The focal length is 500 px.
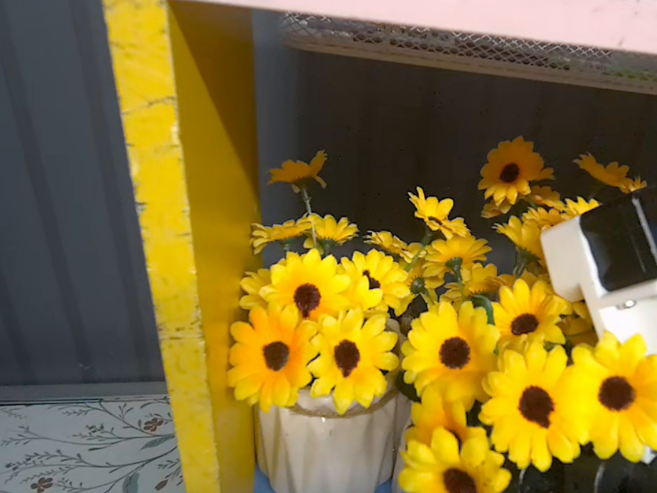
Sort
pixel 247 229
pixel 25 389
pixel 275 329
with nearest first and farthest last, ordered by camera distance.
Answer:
pixel 275 329 < pixel 247 229 < pixel 25 389

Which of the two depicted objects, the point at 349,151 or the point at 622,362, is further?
the point at 349,151

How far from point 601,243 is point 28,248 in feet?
1.723

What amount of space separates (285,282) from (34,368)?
0.493 meters

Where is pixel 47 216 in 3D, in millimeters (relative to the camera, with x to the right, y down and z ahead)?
(-247, -24, 524)

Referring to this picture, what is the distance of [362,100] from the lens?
0.468m

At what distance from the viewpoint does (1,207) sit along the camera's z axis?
1.706ft

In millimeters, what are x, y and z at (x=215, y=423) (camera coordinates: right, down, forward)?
(-36, 56, 179)

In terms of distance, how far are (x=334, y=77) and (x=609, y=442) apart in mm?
379

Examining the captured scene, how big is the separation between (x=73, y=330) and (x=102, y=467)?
14.9 cm

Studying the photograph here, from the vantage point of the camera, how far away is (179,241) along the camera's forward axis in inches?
5.66

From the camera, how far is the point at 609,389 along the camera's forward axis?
0.151m

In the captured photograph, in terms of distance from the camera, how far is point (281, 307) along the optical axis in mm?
206

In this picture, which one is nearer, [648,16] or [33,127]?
[648,16]

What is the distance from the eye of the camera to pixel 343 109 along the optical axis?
47.2 cm

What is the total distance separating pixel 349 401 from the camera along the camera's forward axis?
0.193m

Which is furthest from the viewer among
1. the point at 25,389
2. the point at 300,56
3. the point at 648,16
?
the point at 25,389

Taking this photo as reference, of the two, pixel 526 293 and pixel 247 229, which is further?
pixel 247 229

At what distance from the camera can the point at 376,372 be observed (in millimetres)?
198

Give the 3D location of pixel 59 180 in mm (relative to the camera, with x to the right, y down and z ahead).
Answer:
(-230, -53, 508)

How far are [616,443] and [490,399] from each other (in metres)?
0.043

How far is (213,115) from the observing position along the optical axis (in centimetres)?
17.5

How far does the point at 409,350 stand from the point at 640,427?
8.5 centimetres
